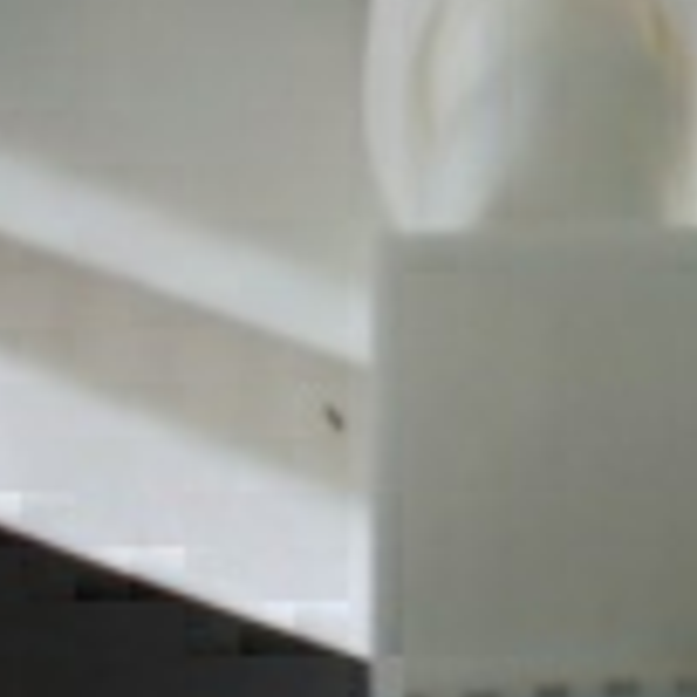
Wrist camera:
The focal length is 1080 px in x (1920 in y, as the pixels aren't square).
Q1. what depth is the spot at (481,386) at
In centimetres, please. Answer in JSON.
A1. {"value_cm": 6.9}

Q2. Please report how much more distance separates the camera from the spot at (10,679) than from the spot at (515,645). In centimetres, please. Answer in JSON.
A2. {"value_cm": 15.1}

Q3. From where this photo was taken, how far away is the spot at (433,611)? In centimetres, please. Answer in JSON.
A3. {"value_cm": 6.7}

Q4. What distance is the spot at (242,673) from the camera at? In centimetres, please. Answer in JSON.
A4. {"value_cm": 20.7}

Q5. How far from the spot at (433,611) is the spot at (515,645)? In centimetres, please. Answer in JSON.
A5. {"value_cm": 0.5}

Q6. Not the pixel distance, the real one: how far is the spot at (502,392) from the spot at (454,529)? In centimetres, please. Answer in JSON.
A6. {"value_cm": 0.6}

